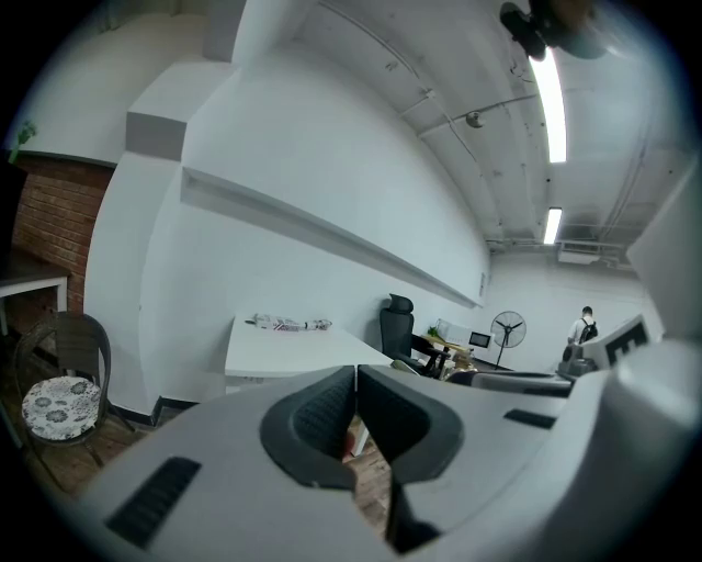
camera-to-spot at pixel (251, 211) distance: 89.9 cm
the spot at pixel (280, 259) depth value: 103.7 cm
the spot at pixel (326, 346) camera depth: 88.0 cm
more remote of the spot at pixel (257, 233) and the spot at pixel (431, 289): the spot at pixel (431, 289)
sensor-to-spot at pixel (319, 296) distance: 122.6 cm
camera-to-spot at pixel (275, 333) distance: 84.8 cm
